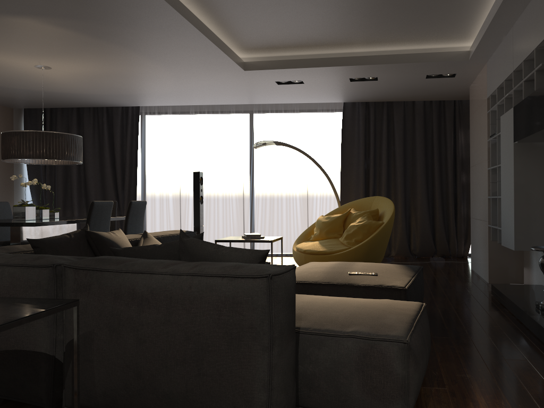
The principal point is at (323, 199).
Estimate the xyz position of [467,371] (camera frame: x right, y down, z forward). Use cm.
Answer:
(80, 96, 260)

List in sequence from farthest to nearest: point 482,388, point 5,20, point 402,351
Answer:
point 5,20
point 482,388
point 402,351

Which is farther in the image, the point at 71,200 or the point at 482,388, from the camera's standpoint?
the point at 71,200

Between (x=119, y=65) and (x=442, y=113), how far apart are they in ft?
15.6

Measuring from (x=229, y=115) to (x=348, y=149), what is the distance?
2.13m

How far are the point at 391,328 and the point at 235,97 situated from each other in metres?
5.60

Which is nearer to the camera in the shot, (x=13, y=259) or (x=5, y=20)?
(x=13, y=259)

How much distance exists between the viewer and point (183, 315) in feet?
6.14

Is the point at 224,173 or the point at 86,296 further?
the point at 224,173

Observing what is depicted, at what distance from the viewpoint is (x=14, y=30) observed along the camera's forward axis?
4.20 meters

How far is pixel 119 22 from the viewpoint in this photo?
13.2 ft

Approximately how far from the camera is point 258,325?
1798mm

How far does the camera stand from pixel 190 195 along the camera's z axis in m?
7.99

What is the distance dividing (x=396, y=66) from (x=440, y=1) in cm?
136

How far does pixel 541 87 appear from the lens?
11.2ft

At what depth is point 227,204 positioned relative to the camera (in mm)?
7982

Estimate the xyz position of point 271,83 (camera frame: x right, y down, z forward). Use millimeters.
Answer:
(-678, -1529, 6148)

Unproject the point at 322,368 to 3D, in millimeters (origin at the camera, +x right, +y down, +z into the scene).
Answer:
(-4, 729, 2015)

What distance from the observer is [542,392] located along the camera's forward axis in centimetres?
232

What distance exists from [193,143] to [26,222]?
146 inches

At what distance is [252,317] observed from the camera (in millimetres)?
1801

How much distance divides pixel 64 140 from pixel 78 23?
1.60 metres

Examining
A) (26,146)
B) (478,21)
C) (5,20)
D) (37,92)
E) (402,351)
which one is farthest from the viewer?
(37,92)
